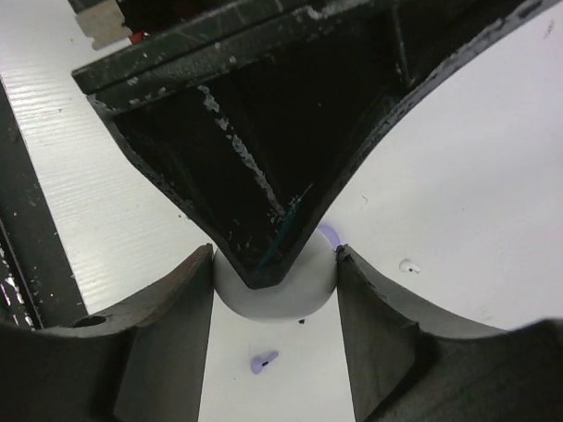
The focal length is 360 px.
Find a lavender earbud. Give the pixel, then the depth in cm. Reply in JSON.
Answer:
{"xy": [264, 362], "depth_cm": 38.2}

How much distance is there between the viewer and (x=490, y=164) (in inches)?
19.22

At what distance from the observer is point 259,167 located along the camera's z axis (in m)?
0.090

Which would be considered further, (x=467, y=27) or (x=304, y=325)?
(x=304, y=325)

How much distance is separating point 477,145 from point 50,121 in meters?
0.486

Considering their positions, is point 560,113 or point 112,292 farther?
point 560,113

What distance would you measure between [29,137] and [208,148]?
285 mm

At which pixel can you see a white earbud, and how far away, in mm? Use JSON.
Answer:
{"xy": [410, 265], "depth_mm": 449}

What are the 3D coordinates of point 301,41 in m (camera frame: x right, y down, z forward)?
(0.004, -0.030, 0.064)

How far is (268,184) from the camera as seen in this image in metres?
0.094

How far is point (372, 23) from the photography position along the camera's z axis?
0.068 meters

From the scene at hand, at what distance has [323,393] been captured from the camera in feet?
1.379

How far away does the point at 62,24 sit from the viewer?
0.294m

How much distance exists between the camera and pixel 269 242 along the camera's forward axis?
10.9 cm

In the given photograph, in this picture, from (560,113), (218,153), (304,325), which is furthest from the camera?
(560,113)

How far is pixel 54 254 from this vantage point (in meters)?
0.309

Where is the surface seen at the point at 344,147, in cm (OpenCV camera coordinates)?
(1.5, -1.5, 8.7)

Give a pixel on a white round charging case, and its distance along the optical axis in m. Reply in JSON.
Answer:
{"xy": [277, 299], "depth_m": 0.135}

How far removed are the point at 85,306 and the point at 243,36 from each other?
0.331 m

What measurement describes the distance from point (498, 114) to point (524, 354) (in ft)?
1.768
